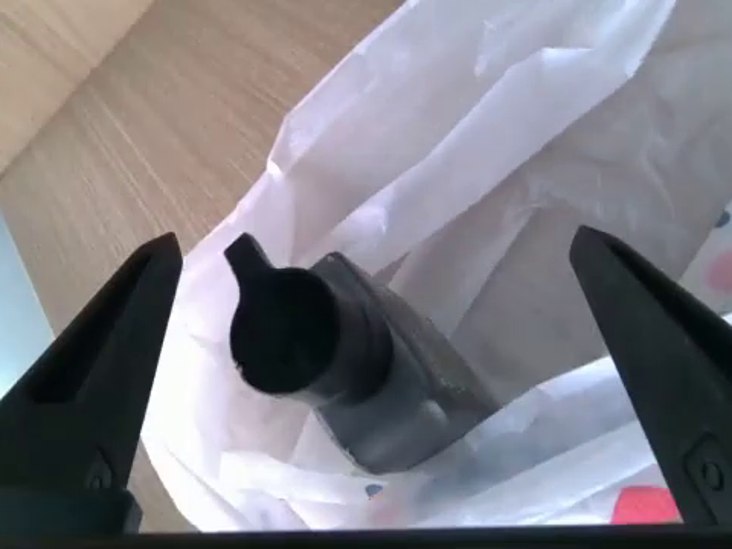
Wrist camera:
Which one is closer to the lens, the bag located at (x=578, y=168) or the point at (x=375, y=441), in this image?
The point at (x=375, y=441)
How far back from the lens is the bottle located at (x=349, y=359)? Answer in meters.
0.108 m
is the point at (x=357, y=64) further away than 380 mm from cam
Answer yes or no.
No
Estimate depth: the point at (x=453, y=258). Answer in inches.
9.4 in
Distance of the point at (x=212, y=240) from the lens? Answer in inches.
9.3 in
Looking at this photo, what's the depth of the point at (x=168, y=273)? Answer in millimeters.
112 mm
